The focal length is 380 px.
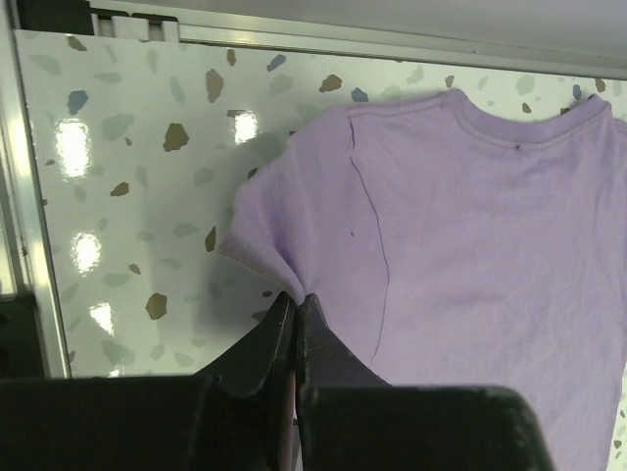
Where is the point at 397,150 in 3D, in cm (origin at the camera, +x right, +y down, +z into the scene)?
(6.2, -7.1, 30.8)

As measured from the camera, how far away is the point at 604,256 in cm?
42.2

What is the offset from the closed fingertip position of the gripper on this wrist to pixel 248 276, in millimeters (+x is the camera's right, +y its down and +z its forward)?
(-45, 4, 137)

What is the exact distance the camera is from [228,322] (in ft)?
0.936

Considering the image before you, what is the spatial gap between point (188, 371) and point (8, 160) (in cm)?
17.7

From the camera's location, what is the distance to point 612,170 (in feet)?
1.320

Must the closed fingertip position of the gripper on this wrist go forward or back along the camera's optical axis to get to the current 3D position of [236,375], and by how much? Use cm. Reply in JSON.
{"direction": "back", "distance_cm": 7.4}

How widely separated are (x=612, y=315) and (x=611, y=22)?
1.044 ft

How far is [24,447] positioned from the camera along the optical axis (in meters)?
0.030

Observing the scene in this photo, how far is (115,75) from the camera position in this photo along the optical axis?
0.231m

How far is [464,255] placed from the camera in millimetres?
350

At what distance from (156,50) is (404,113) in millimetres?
183

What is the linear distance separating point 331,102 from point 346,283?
0.142 m

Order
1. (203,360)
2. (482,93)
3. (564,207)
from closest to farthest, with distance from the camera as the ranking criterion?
(203,360) → (482,93) → (564,207)

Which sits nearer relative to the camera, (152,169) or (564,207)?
(152,169)

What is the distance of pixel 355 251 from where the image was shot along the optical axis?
0.313 m

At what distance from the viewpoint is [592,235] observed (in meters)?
0.409

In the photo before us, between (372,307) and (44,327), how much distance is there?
9.32 inches

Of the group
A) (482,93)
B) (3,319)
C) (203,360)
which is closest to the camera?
(3,319)

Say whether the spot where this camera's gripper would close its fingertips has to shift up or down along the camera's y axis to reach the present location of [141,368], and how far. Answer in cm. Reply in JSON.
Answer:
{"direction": "down", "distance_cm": 6.7}

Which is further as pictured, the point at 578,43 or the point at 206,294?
the point at 578,43

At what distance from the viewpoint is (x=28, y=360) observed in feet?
0.767

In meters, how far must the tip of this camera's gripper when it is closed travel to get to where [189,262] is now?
0.145

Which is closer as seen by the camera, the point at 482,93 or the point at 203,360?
the point at 203,360

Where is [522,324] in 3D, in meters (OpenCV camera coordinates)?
(0.210, 0.088, 0.392)

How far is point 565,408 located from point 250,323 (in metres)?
0.393

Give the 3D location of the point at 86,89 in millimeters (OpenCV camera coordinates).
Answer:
(-140, -89, 227)
